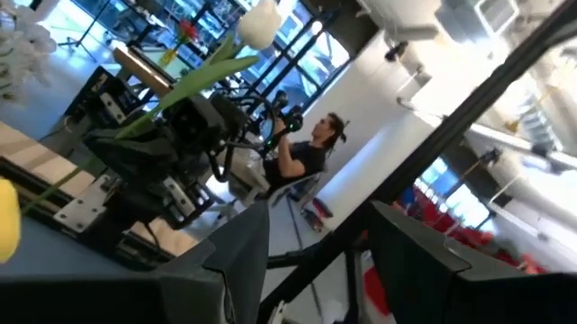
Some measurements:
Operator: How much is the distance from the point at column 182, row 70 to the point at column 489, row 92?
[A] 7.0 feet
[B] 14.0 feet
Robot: A
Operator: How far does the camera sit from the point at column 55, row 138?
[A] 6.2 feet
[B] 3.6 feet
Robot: A
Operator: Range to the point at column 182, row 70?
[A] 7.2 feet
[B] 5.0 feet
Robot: A
